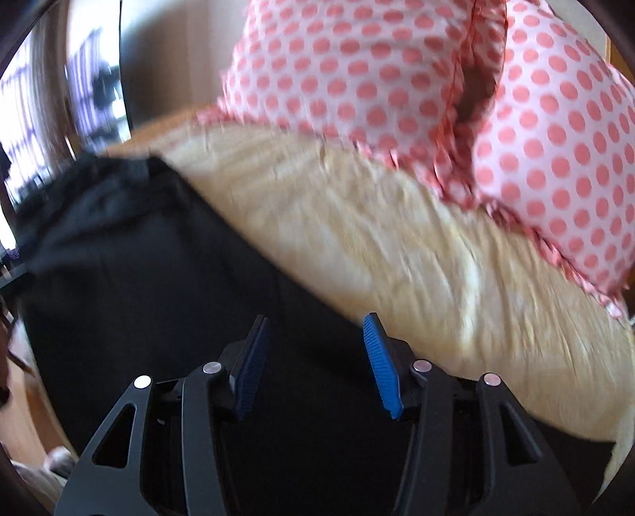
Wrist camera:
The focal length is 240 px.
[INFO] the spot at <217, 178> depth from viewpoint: 26.7cm
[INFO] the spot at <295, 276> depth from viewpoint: 18.4cm
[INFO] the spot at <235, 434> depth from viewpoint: 10.4cm
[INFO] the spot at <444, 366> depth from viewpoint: 14.1cm
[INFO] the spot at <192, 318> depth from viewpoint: 14.7cm
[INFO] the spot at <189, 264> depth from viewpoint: 17.7cm
